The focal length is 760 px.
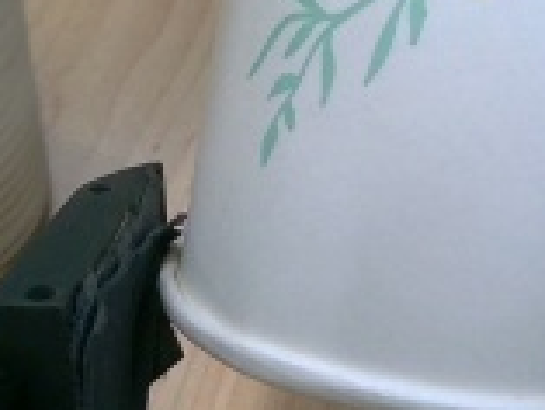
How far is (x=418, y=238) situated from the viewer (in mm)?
63

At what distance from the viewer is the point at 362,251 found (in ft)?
0.212

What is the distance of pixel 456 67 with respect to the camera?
0.201 ft

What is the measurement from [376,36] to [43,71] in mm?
201

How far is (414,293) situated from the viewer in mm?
64

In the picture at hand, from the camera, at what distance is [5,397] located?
7.2 centimetres

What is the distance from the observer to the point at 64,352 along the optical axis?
0.071 metres

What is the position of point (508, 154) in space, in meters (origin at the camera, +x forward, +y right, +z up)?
(0.062, 0.020, 0.004)

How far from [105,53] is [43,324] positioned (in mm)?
194

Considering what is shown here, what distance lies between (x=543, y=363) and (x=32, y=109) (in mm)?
153

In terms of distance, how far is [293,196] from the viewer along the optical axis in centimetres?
6.7

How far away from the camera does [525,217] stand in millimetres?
63

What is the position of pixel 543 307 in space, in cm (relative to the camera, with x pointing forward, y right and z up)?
(6.5, 2.4, -0.9)

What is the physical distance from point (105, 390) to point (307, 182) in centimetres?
3.1

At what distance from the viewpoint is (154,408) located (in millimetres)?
191

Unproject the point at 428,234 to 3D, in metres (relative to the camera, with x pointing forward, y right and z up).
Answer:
(0.063, 0.013, -0.003)
